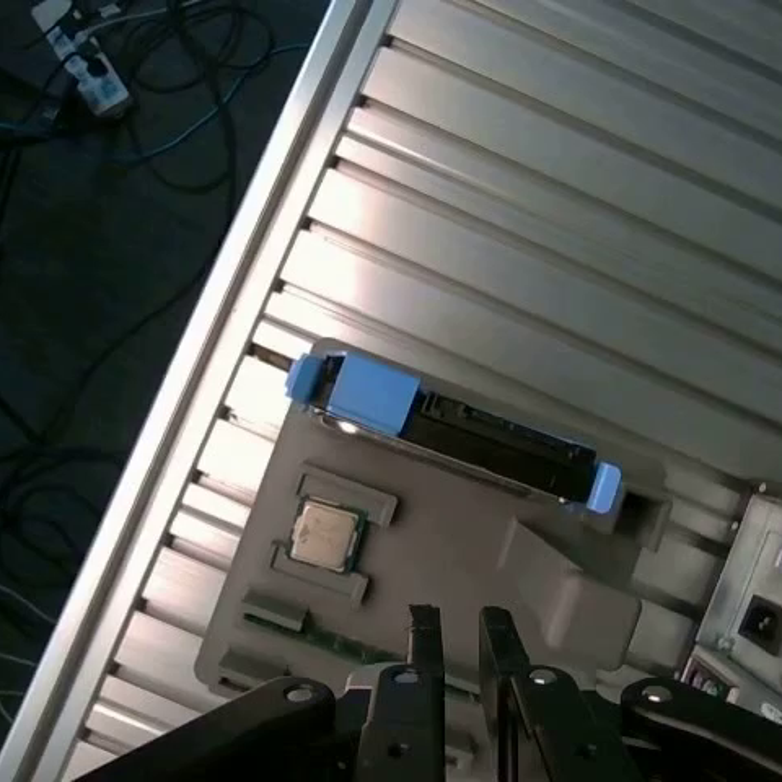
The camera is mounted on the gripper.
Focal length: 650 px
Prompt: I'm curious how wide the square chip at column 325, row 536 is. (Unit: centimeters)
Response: 3.6 centimetres

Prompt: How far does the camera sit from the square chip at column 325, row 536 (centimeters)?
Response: 35.5 centimetres

